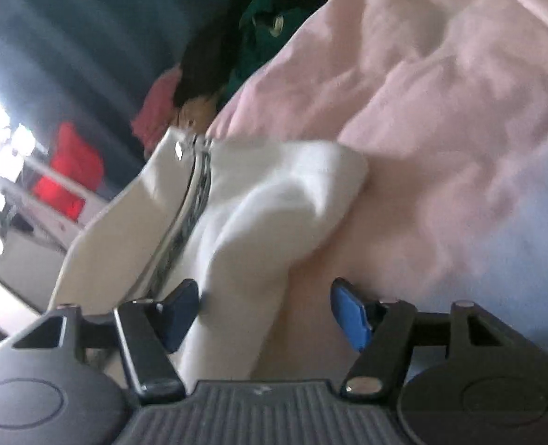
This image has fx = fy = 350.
Identify whichever of the surface at (x=234, y=3) and the surface at (x=354, y=214) lies farther from the camera.
Answer:
the surface at (x=234, y=3)
Distance between the pale pink sheet seen at (x=468, y=101) and the surface at (x=445, y=14) please
(Unit: inches) No need to be exact.
Answer:
4 inches
quick q: the surface at (x=18, y=102) under 30 inches from the cam?
Answer:
no
What's the distance from my viewpoint to the surface at (x=252, y=232)? (Unit: inches) No need to be exact.
Answer:
6 inches
Determine whether the pale pink sheet seen at (x=468, y=101) is located at a distance greater than 17 inches from the camera.
Answer:
no
